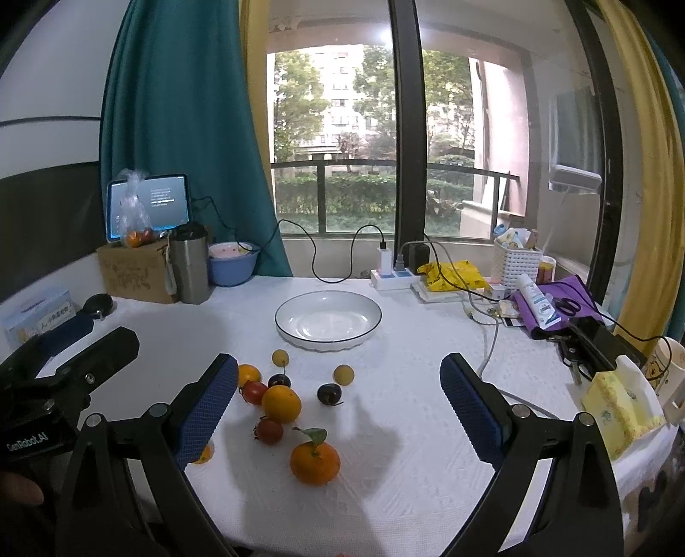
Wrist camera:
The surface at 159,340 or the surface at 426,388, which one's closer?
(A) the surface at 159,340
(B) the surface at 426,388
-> (B) the surface at 426,388
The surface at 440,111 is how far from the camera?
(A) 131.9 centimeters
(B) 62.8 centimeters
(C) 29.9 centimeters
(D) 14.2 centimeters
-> (B) 62.8 centimeters
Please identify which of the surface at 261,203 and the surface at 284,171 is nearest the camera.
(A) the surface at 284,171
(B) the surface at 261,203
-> (B) the surface at 261,203
